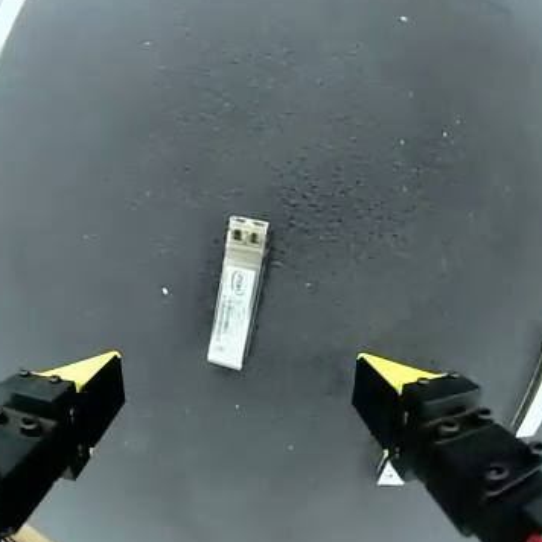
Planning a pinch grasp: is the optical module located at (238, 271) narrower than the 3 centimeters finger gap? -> Yep.
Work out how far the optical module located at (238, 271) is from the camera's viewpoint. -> Around 11.6 centimeters.
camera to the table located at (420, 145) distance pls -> Around 10.5 centimeters.
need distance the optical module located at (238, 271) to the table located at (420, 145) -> Around 8.6 centimeters.
